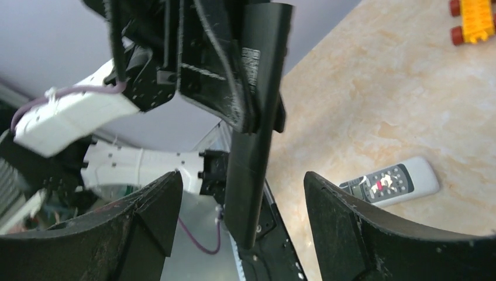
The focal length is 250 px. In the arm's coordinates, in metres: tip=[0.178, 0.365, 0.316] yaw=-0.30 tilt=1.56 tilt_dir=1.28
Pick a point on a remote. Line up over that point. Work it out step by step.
Remote: at (402, 182)
Spot straight below the gripper: (251, 183)
Offset right in the image ~ 0.051 m
Offset up in the image ~ 0.099 m
Image right, in the arm's axes = (cos(yaw), sin(yaw)) = (cos(-0.30), sin(-0.30)) = (0.955, -0.296)
Image up, in the arm's axes = (-sin(yaw), cos(yaw)) = (0.296, 0.955)
Move = offset right * image right + offset up * image up = 0.051 * (0.955, -0.296) + 0.099 * (0.296, 0.955) = (0.078, 0.079) m
New position = tip + move = (0.178, 0.365) + (0.078, 0.079) = (0.256, 0.444) m
Length of the move = sqrt(0.078**2 + 0.079**2) = 0.111 m
Lined up before the move (within 0.02 m)? 0.111 >= 0.02, so no
